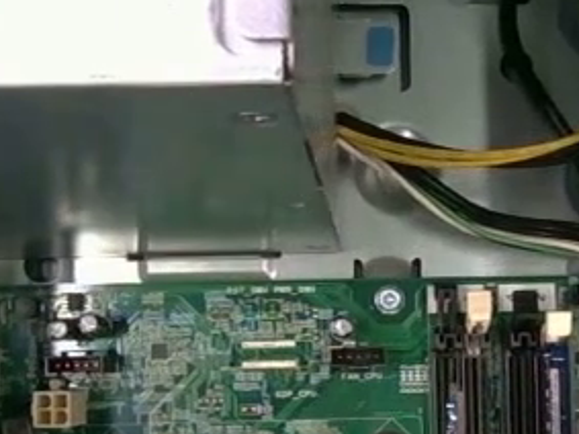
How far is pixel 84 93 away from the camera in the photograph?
3.98 inches

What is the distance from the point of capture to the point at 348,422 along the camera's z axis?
0.225 metres

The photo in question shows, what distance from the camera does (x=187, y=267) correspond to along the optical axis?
24.2cm

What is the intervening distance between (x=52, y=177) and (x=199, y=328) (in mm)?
96

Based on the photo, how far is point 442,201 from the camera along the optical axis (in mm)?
225

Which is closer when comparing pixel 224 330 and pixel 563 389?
pixel 563 389

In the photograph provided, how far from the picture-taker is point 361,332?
0.229m

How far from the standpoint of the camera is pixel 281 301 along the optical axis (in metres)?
0.233

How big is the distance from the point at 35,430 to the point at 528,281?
14.6 centimetres

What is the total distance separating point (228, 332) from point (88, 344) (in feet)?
0.129

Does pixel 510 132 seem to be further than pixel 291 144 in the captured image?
Yes

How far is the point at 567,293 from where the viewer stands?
224 millimetres

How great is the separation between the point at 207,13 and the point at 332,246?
5.23 inches

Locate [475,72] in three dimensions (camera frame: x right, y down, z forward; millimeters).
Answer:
(57, -44, 250)

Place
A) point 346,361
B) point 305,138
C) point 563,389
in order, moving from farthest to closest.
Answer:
point 346,361, point 563,389, point 305,138

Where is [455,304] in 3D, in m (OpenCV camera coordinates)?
(0.047, 0.024, 0.224)

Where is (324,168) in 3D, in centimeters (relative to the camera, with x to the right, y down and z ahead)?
(0.7, -0.9, 16.0)

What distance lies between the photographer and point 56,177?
0.147 metres

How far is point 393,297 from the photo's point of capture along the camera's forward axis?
229mm

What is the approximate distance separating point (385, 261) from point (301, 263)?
0.082ft

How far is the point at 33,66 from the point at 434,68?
0.563 feet

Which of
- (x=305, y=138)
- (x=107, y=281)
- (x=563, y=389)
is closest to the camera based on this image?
(x=305, y=138)

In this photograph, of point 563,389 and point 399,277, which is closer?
point 563,389
